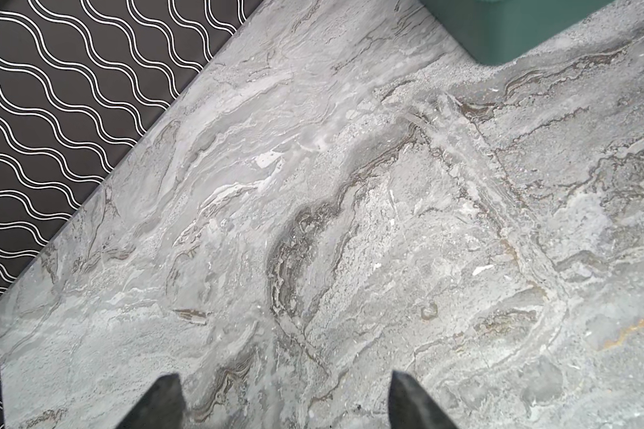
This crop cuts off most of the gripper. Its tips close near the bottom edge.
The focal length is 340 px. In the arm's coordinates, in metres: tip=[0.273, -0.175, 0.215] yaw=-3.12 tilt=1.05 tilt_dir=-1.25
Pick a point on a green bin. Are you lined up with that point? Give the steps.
Green bin: pixel (502, 3)
Going straight down, the gripper lands at: (408, 402)
Offset right in the image: about 0.130 m
Offset up in the image: about 0.253 m
Image right, in the arm's axes = (cos(yaw), sin(yaw)) = (cos(-3.12), sin(-3.12)) = (-1.000, -0.022)
Image up, in the arm's axes = (-sin(yaw), cos(yaw)) = (0.022, -1.000)
Move = offset right * image right + offset up * image up = 0.130 * (-1.000, -0.022) + 0.253 * (0.022, -1.000) = (-0.124, -0.256) m
Target = tip + move = (0.273, -0.175) + (-0.124, -0.256) = (0.149, -0.431) m
Distance to move = sqrt((-0.124)^2 + (-0.256)^2) = 0.284 m
Lined up (within 0.02 m)? 0.284 >= 0.02, so no
